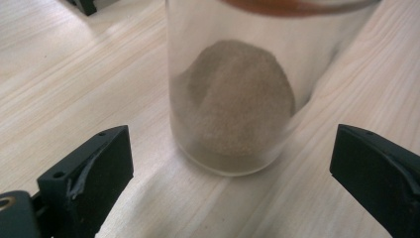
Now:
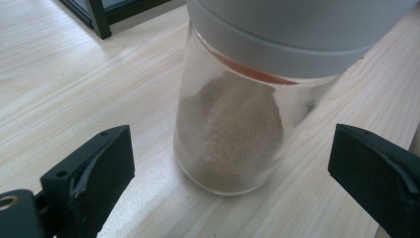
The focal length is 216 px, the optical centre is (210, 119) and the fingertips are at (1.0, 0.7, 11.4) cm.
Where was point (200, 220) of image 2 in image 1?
[206, 204]
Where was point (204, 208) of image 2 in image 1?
[210, 191]
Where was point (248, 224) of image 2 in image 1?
[259, 206]
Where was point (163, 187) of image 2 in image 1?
[164, 171]
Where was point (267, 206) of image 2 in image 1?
[280, 185]
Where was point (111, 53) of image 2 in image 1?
[98, 30]
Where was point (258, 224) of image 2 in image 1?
[270, 205]
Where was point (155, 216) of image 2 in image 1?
[156, 203]
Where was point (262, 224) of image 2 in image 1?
[275, 205]
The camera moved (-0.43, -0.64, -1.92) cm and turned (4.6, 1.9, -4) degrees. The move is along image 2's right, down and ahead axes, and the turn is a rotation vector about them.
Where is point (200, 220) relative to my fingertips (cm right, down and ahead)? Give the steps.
Same point in image 1: (206, 204)
Lens distortion: small
Without the rotation = (206, 204) rotated by (-4.6, -1.9, 4) degrees = (192, 224)
Parallax in x = 192 − 200 = -8 px, too small to triangulate
Depth by eye ≈ 15.5 cm
Right of the camera = (x − centre x) × depth ÷ focal length = (200 − 210) × 15.5 ÷ 216 = -0.7 cm
Down from the camera = (y − centre y) × depth ÷ focal length = (220 − 119) × 15.5 ÷ 216 = 7.2 cm
From the fingertips = (right, down, depth) − fingertips = (-0.7, 7.2, 15.5) − (1.0, 0.7, 11.4) = (-1.7, 6.5, 4.1) cm
Would the fingertips close on that exact spot? no
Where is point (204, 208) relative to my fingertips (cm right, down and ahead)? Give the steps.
Same point in image 1: (210, 191)
Lens distortion: small
Without the rotation = (210, 191) rotated by (-4.6, -1.9, 4) degrees = (197, 210)
Parallax in x = 197 − 204 = -7 px, too small to triangulate
Depth by eye ≈ 16.0 cm
Right of the camera = (x − centre x) × depth ÷ focal length = (204 − 210) × 16.0 ÷ 216 = -0.4 cm
Down from the camera = (y − centre y) × depth ÷ focal length = (208 − 119) × 16.0 ÷ 216 = 6.6 cm
From the fingertips = (right, down, depth) − fingertips = (-0.4, 6.6, 16.0) − (1.0, 0.7, 11.4) = (-1.4, 5.9, 4.6) cm
Would the fingertips close on that exact spot? no
